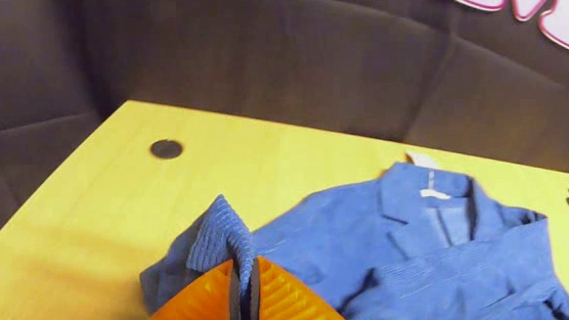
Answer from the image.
the yellow table located at column 68, row 253 range from camera ... 29.4 cm
point column 122, row 138 farther than the shirt located at column 457, row 283 by ... 18.2 cm
camera depth of point column 249, row 212 ... 41.2 cm
the blue sleeve located at column 219, row 234 z distance from camera ... 16.2 cm
range to point column 480, row 127 ... 59.2 cm
range to point column 302, row 198 ... 45.0 cm
more distant of point column 127, row 318 / point column 93, row 268 ... Point column 93, row 268
point column 336, row 31 camera distance ... 49.3 cm
